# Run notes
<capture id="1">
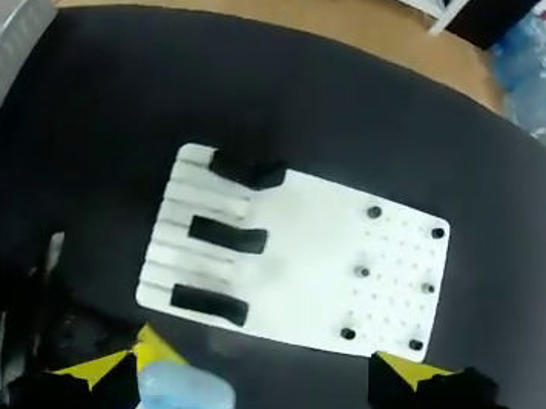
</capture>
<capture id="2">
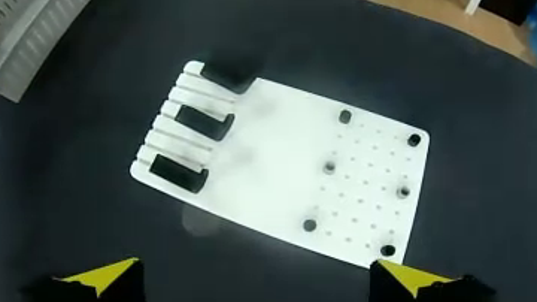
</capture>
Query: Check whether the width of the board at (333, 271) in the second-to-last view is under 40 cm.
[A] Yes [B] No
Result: [A]
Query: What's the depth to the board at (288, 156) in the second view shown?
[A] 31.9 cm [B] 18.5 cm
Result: [A]
